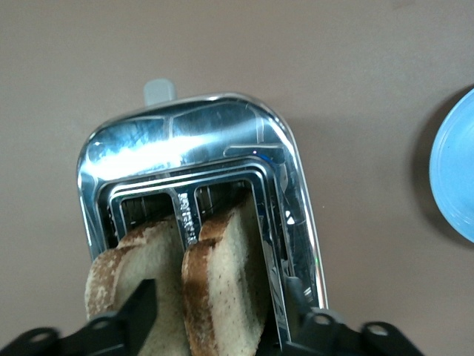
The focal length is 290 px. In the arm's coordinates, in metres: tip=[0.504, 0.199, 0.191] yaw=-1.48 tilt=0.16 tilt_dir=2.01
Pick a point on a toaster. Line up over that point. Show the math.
Toaster: pixel (175, 157)
Spot straight below the gripper: (221, 289)
Error right in the image ≈ -0.031 m
Error up in the image ≈ 0.074 m
Image right, in the arm's axes = (cos(yaw), sin(yaw)) = (cos(-1.48), sin(-1.48)) = (0.091, -0.996)
Image up, in the arm's axes = (-sin(yaw), cos(yaw)) = (0.996, 0.091)
Move = error right * image right + error up * image up = -0.031 * (0.091, -0.996) + 0.074 * (0.996, 0.091) = (0.071, 0.038) m
Goal = tip + move = (0.504, 0.199) + (0.071, 0.038) = (0.575, 0.237) m
Distance to move = sqrt(0.071^2 + 0.038^2) = 0.081 m
Lined up before the move (within 0.02 m)? 0.081 >= 0.02, so no
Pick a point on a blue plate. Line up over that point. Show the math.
Blue plate: pixel (452, 161)
Spot straight below the gripper: (221, 289)
Error right in the image ≈ 0.219 m
Error up in the image ≈ 0.058 m
Image right, in the arm's axes = (cos(yaw), sin(yaw)) = (cos(-1.48), sin(-1.48)) = (0.091, -0.996)
Image up, in the arm's axes = (-sin(yaw), cos(yaw)) = (0.996, 0.091)
Move = error right * image right + error up * image up = 0.219 * (0.091, -0.996) + 0.058 * (0.996, 0.091) = (0.078, -0.213) m
Goal = tip + move = (0.504, 0.199) + (0.078, -0.213) = (0.582, -0.014) m
Distance to move = sqrt(0.078^2 + (-0.213)^2) = 0.227 m
Lined up before the move (within 0.02 m)? 0.227 >= 0.02, so no
